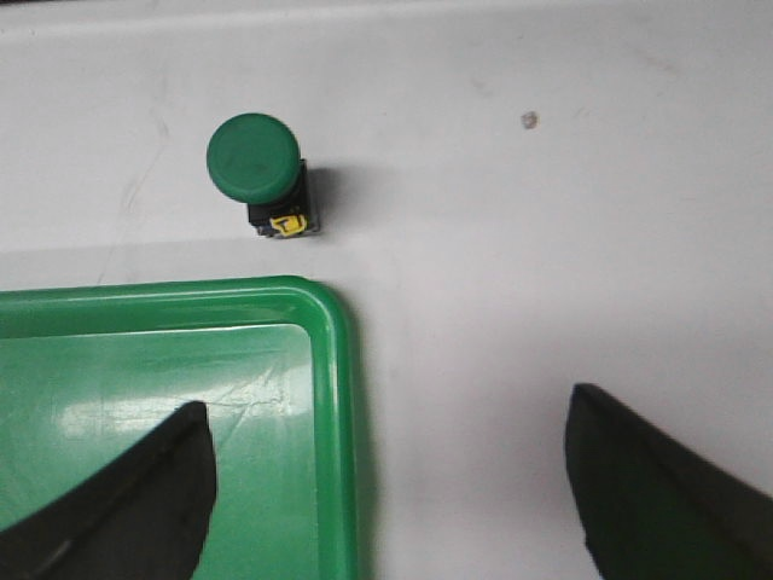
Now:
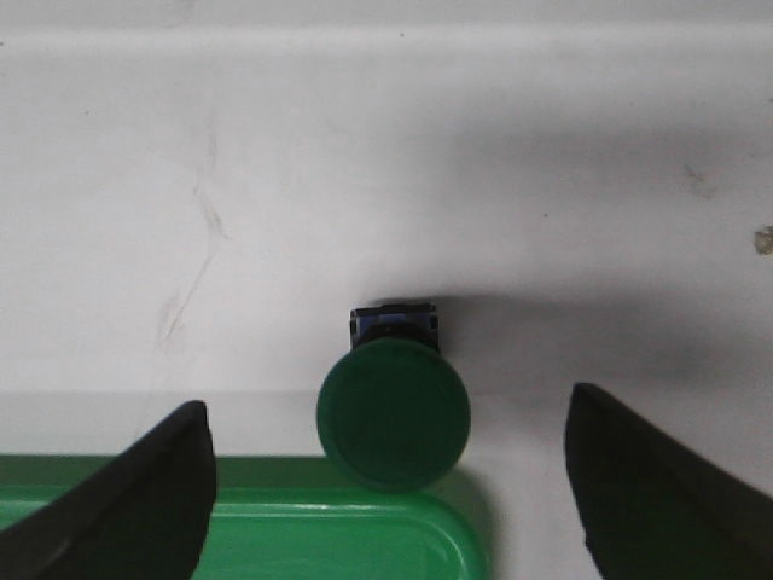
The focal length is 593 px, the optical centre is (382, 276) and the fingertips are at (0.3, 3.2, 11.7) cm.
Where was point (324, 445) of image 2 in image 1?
[210, 171]
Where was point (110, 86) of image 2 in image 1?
[99, 53]
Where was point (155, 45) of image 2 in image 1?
[131, 28]
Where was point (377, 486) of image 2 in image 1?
[244, 192]
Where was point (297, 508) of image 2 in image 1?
[205, 293]
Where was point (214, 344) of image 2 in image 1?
[160, 210]
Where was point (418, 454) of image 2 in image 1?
[267, 171]
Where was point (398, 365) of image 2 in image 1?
[254, 123]
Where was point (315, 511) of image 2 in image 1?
[219, 291]
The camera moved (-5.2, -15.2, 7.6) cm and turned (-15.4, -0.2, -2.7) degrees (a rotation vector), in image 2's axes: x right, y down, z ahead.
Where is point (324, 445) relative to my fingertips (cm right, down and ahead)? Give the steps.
In image 1: (210, 171)
Lens distortion: small
Corrected for the turn = (210, 171) rotated by (15.4, 0.2, 2.7) degrees = (206, -15)
Disparity in y = -15 - 445 = -460 px
Pixels from centre = -15 - 276 = -291 px
Depth = (focal length * move down - pixels from centre * move ahead) / disparity = (593 * (-15.2) - (-291) * 7.6) / (-460) = (-9013.6 - (-2211.6)) / (-460) = -6802 / (-460) = 14.8 cm
Right of the camera = (x - centre x) * depth / focal length = (324 - 382) * 14.8 / 593 = -1.4 cm
Down from the camera = (y - centre y) * depth / focal length = (445 - 276) * 14.8 / 593 = 4.2 cm
From the fingertips = (right, down, depth) - fingertips = (-1.4, 4.2, 14.8) - (0.3, 3.2, 11.7) = (-1.7, 1.0, 3.1) cm
Would closing now pinch that exact spot? no
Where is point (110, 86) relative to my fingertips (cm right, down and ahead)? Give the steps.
In image 1: (99, 53)
Lens distortion: small
Corrected for the turn = (99, 53) rotated by (15.4, 0.2, 2.7) degrees = (73, -171)
Disparity in y = -171 - 86 = -257 px
Pixels from centre = -171 - 276 = -447 px
Depth = (focal length * move down - pixels from centre * move ahead) / disparity = (593 * (-15.2) - (-447) * 7.6) / (-257) = (-9013.6 - (-3397.2)) / (-257) = -5616.4 / (-257) = 21.9 cm
Right of the camera = (x - centre x) * depth / focal length = (110 - 382) * 21.9 / 593 = -10.0 cm
Down from the camera = (y - centre y) * depth / focal length = (86 - 276) * 21.9 / 593 = -7.0 cm
From the fingertips = (right, down, depth) - fingertips = (-10.0, -7.0, 21.9) - (0.3, 3.2, 11.7) = (-10.3, -10.2, 10.2) cm
Would closing now pinch that exact spot? no
